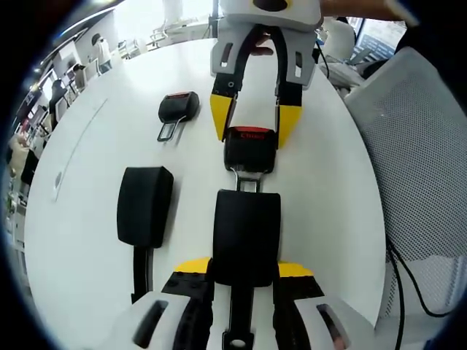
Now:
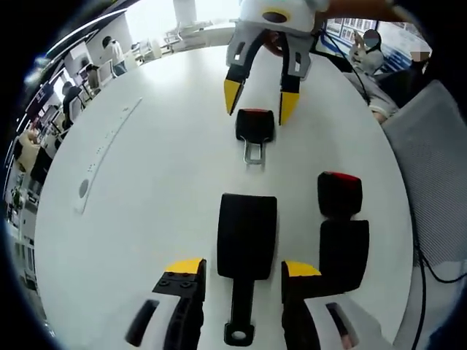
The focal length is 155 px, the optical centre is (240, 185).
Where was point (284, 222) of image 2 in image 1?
[185, 192]
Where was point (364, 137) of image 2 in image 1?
[313, 107]
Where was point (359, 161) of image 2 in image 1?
[299, 130]
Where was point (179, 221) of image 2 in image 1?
[108, 194]
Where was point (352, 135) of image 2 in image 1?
hidden
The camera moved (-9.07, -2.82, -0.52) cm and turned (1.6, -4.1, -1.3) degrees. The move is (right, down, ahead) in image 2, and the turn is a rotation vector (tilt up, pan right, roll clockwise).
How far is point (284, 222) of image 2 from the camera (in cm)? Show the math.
Match in image 1: (185, 192)
Lens distortion: small
With the camera's turn undone = (185, 192) rotated by (-1.6, 4.1, 1.3) degrees = (197, 195)
Parallax in x = 197 - 284 = -87 px
Pixels from centre = 197 - 240 = -43 px
Depth = (focal length · move right - pixels from centre · move ahead) / parallax = (155 · (-9.07) - (-43) · (-0.52)) / (-87) = (-1405.85 - 22.36) / (-87) = -1428.21 / (-87) = 16.4 cm
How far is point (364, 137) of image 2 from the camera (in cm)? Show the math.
Match in image 1: (313, 107)
Lens distortion: too large to triangulate
Estimated depth ≈ 20.3 cm
